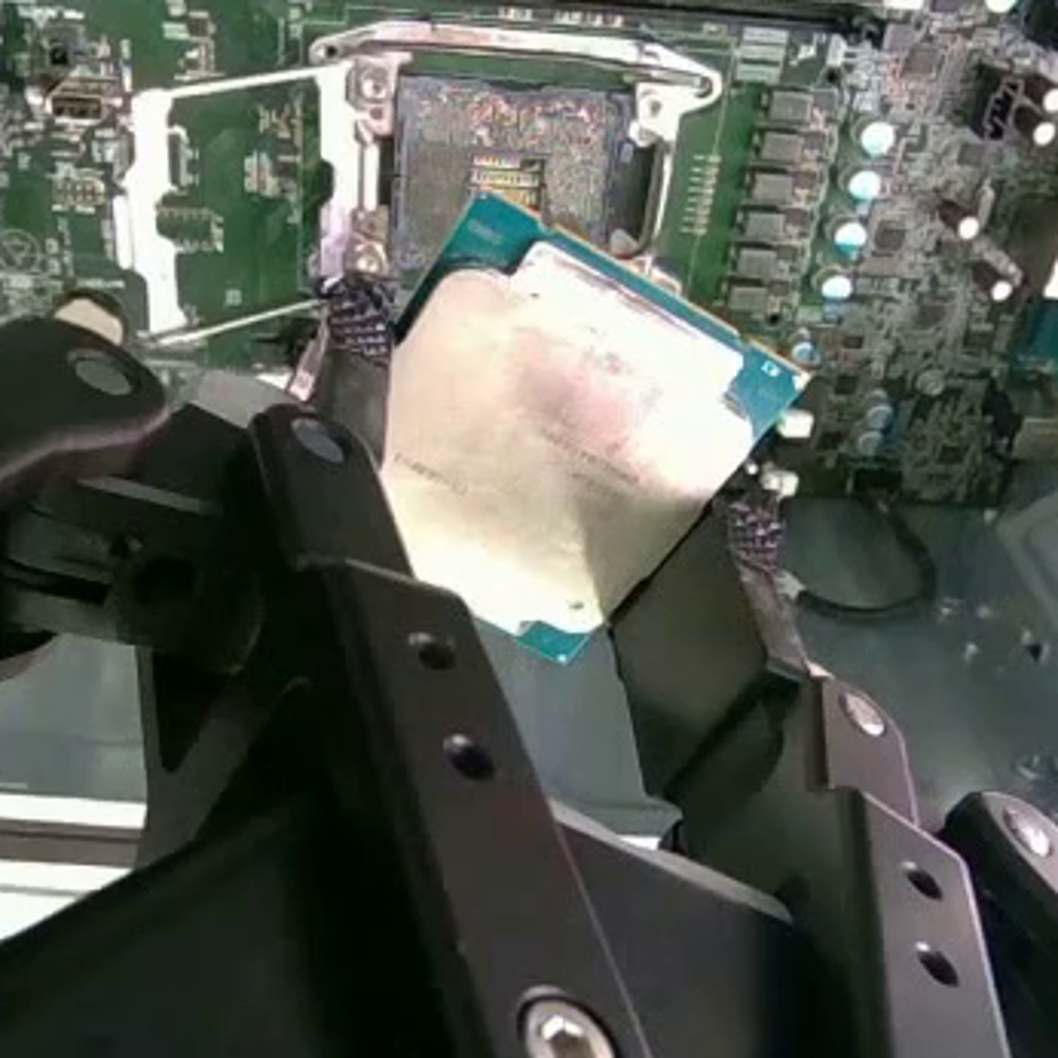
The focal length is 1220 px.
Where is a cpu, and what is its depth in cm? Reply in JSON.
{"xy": [573, 441], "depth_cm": 14.5}
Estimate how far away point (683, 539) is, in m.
0.148
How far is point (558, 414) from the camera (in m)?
0.144
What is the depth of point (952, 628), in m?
0.324
